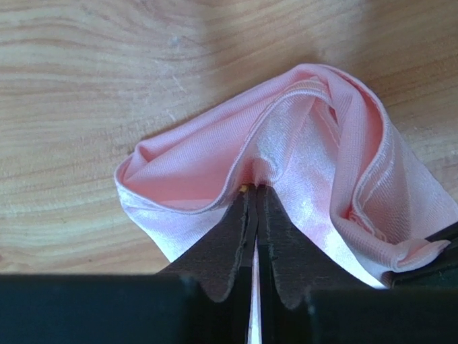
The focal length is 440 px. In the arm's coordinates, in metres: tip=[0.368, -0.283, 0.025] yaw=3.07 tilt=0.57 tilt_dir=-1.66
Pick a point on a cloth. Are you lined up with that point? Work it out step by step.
Cloth: at (302, 136)
Going straight down, the gripper lands at: (257, 183)
Error right in the picture ≈ 0.014 m
Error up in the picture ≈ 0.022 m
Picture right, in the arm's axes = (cos(yaw), sin(yaw)) = (cos(3.07), sin(3.07)) = (-0.997, 0.072)
Picture up, in the arm's axes = (-sin(yaw), cos(yaw)) = (-0.072, -0.997)
Move = error right × picture right + error up × picture up = 0.014 × (-0.997, 0.072) + 0.022 × (-0.072, -0.997) = (-0.016, -0.021) m
Goal = tip + move = (0.368, -0.283) + (-0.016, -0.021) = (0.352, -0.304) m
Length of the move = √((-0.016)² + (-0.021)²) = 0.026 m
Lined up (within 0.02 m)? 0.026 ≥ 0.02, so no
